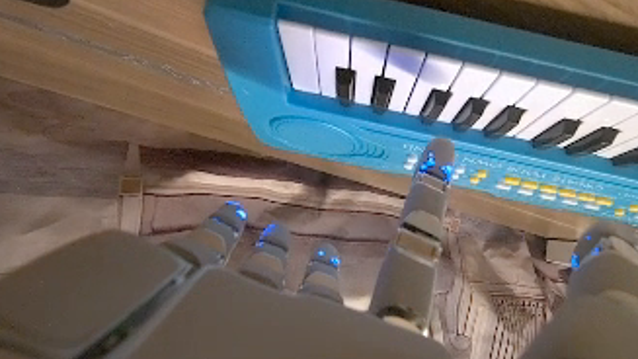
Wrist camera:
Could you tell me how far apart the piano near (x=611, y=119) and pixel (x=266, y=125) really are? 19.9 centimeters
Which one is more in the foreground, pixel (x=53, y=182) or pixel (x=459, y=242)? pixel (x=53, y=182)
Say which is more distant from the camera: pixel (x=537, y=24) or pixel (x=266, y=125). pixel (x=266, y=125)
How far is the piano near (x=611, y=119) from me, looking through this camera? 19.1 centimeters
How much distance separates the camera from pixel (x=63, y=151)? 57.5 centimeters
